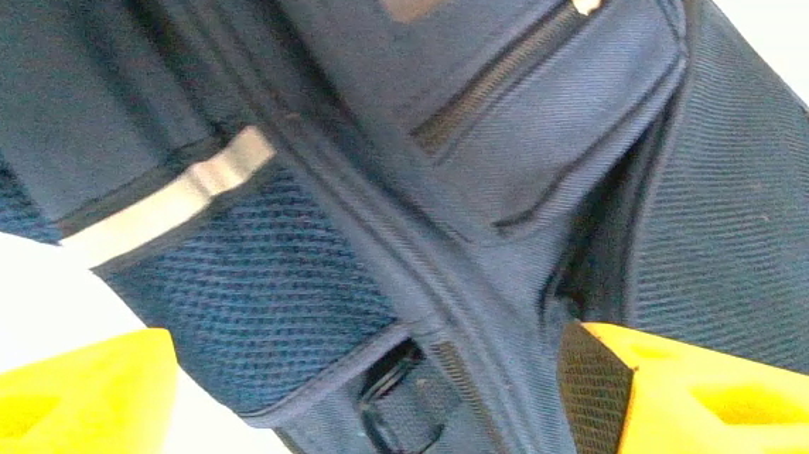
How far left/right must the TCP travel to sit in line with the black buckle at (399,410)? Answer: 1.0 cm right.
tcp to the black buckle at (399,410) along the approach axis, how far Answer: 5.1 cm.
Using the camera on my hand, how far up or down is the black buckle at (399,410) from where I point? Answer: 7.9 cm down.
